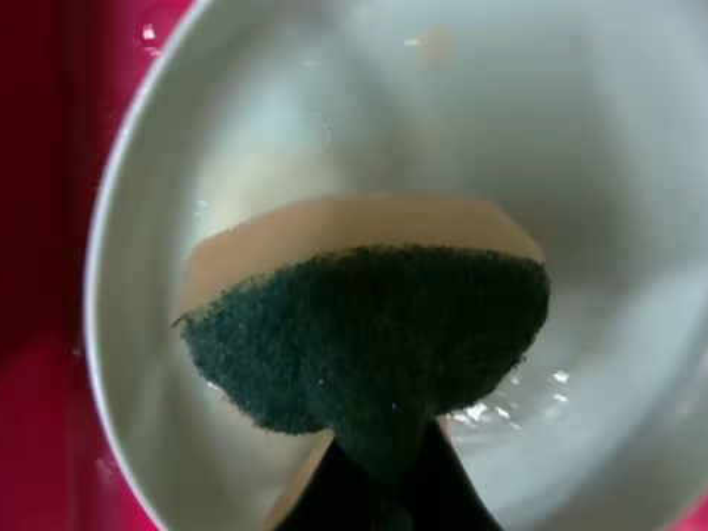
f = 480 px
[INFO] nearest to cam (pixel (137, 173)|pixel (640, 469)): pixel (137, 173)
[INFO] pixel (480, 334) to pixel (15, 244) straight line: 3 inches
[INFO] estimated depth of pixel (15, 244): 4 inches
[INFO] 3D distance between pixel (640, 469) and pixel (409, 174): 4 inches
